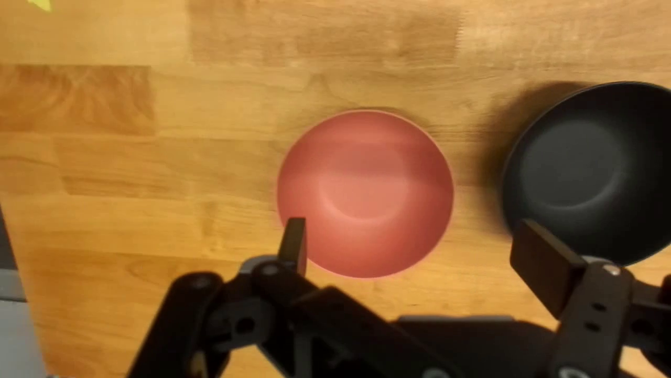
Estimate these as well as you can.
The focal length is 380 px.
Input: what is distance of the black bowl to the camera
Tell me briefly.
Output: Roughly 39.5 cm from the viewpoint.
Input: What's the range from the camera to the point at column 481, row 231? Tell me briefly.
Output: Looks like 43.1 cm.
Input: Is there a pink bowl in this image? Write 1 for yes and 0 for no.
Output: 1
